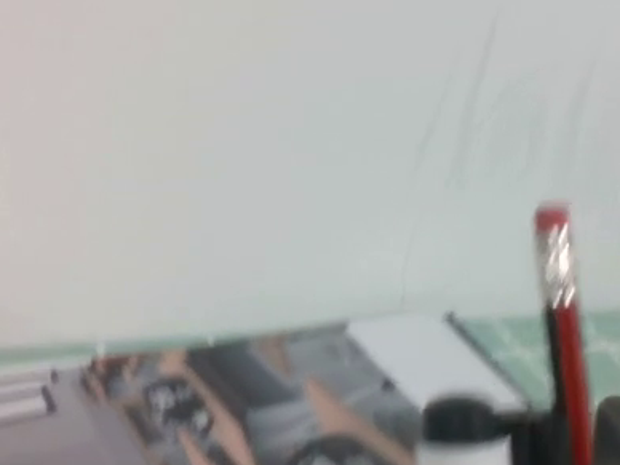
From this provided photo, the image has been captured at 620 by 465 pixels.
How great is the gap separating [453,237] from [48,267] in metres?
0.198

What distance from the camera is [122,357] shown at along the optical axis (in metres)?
0.422

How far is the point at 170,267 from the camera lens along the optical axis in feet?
1.464

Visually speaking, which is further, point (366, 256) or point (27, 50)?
point (366, 256)

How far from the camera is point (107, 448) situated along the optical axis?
1.176 ft

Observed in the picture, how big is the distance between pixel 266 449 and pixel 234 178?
5.06 inches

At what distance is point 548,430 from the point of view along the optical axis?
0.587 ft

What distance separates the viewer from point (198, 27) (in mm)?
406

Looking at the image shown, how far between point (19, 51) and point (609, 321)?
0.333 meters

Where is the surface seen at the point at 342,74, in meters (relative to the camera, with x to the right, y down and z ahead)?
(0.015, -0.071, 0.436)

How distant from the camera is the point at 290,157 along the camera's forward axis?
0.444 m

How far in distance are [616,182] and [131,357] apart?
27.3cm

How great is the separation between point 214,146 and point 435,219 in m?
0.123

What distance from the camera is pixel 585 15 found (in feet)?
1.527

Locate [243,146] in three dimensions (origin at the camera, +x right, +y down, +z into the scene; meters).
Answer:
(-0.030, -0.038, 0.434)

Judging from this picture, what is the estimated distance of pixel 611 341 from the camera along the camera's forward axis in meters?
0.505

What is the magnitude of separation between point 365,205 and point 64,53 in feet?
0.512

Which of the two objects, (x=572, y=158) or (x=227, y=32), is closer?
(x=227, y=32)

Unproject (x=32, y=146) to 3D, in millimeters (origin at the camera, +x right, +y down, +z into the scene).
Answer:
(-114, -35, 403)

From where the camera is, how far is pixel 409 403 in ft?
1.384
